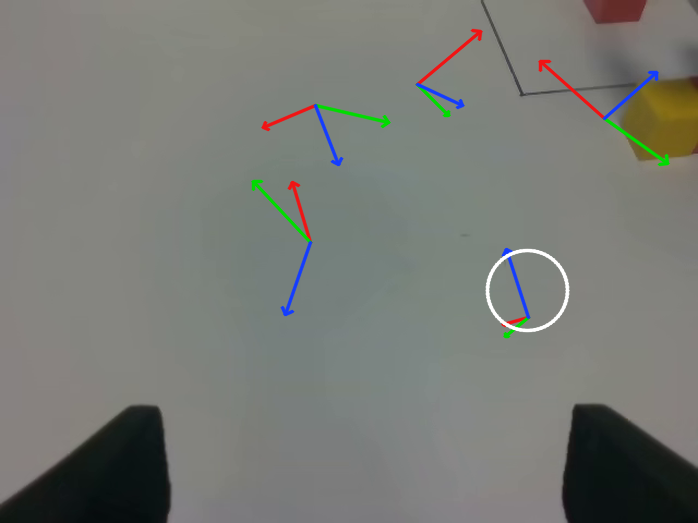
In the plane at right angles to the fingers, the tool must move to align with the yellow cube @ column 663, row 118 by 19.1 cm to the right and 2.0 cm up.
